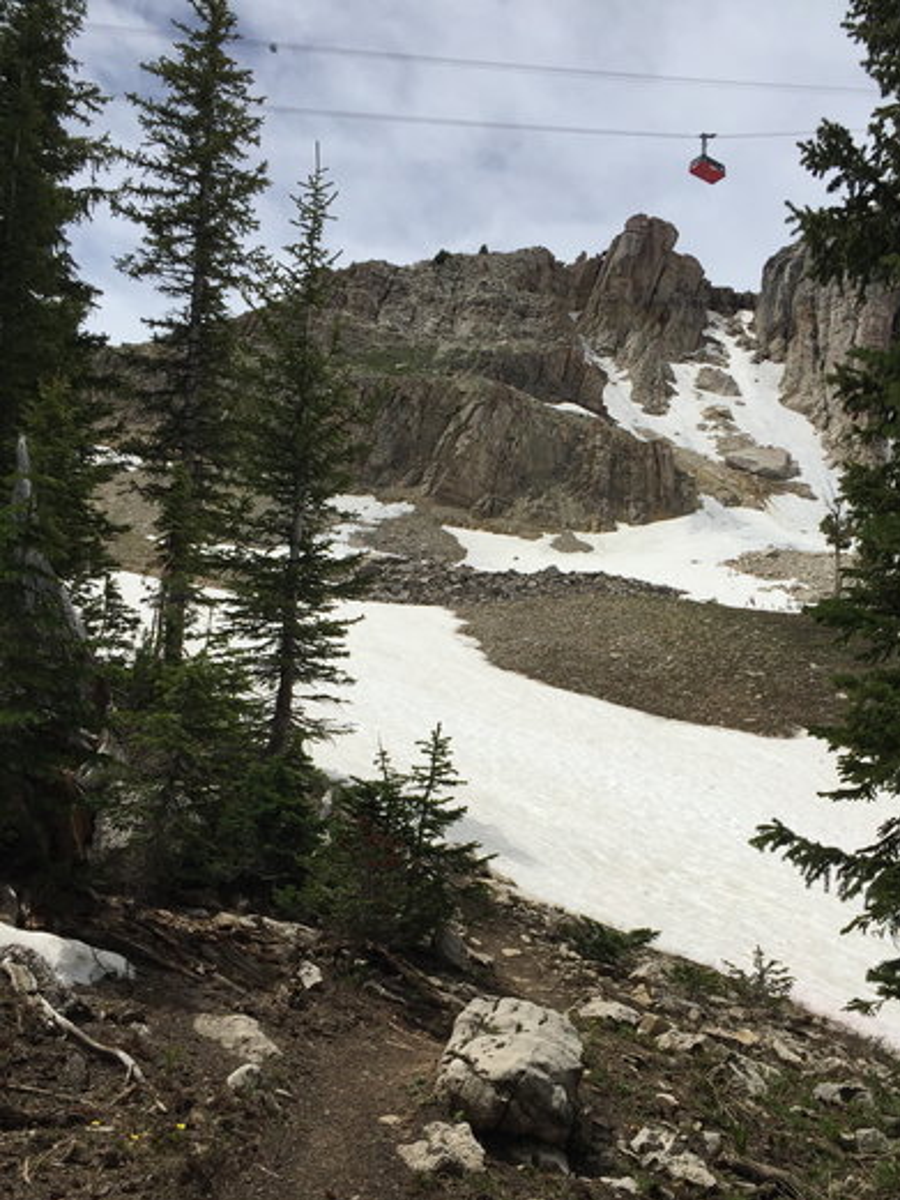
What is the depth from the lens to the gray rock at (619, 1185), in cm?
551.6
